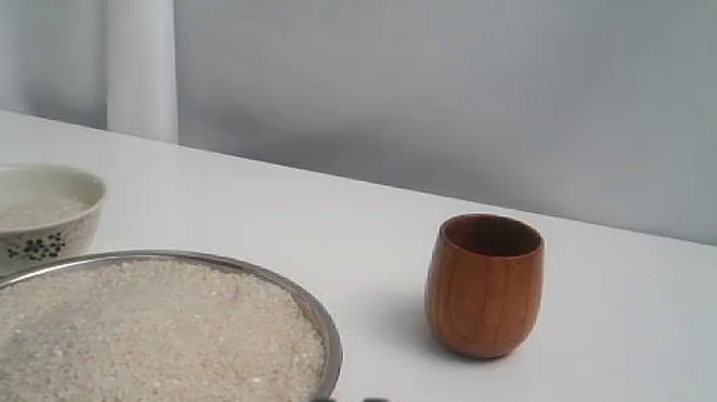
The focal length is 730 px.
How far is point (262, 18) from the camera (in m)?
0.77
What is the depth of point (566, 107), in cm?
69.8
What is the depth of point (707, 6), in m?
0.62
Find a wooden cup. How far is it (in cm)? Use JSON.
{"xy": [483, 285], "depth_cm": 43.6}
